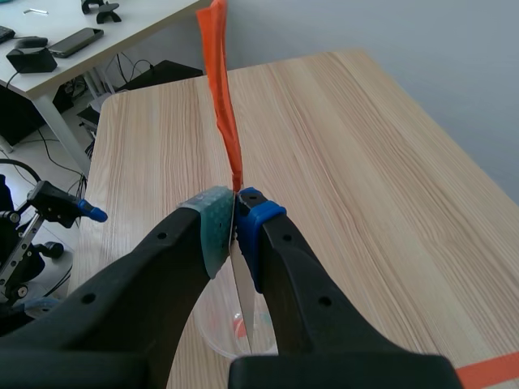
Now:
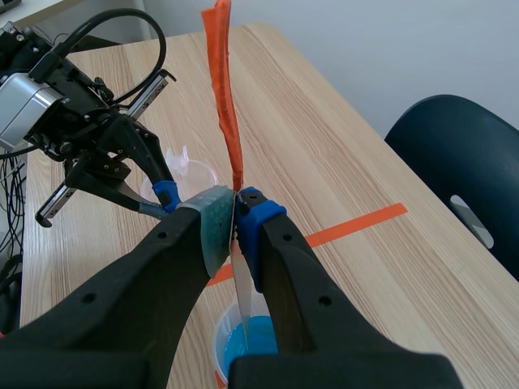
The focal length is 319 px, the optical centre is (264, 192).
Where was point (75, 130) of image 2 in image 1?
hidden
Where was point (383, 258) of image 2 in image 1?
out of view
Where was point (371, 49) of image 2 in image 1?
[489, 74]
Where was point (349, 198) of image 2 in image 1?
[486, 314]
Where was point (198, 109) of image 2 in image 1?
[273, 159]
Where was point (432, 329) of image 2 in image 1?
out of view
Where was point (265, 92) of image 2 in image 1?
[356, 139]
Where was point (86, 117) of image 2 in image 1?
hidden
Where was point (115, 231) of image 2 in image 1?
hidden
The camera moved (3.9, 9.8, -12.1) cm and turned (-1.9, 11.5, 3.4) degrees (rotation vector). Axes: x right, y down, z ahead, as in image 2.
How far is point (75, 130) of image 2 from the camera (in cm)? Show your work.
Same point in image 1: hidden, so can't triangulate
Depth by eye ≈ 24.0 cm
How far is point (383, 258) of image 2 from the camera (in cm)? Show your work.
Same point in image 1: out of view, so can't triangulate
Depth by eye ≈ 43.6 cm
